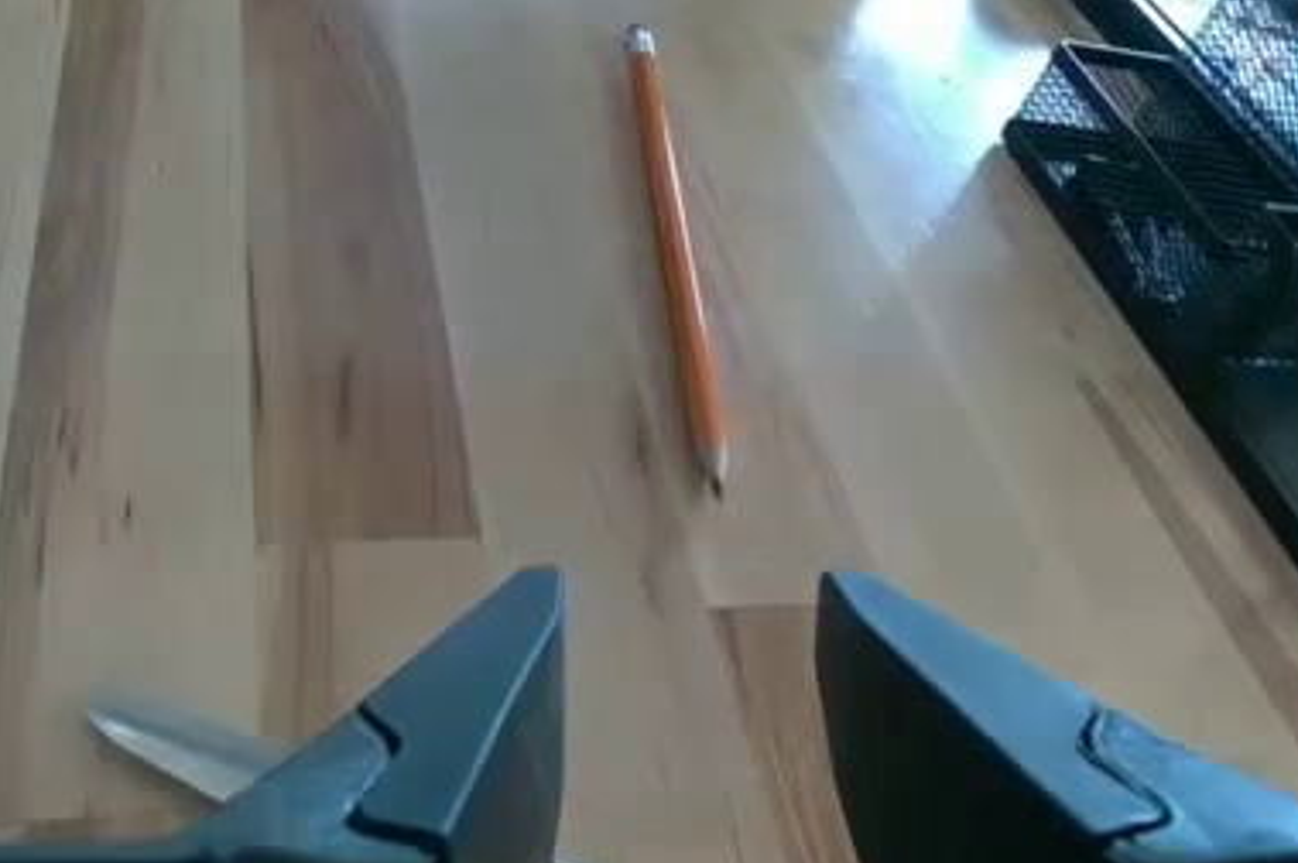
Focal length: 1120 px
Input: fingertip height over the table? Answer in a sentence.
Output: I'd estimate 0.093 metres.
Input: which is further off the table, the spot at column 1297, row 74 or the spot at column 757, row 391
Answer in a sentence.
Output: It's the spot at column 1297, row 74.
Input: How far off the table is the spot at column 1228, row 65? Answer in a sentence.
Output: It's 0.045 metres up.
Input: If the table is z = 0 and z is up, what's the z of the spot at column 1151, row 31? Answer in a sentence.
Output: Its height is 0.015 metres.
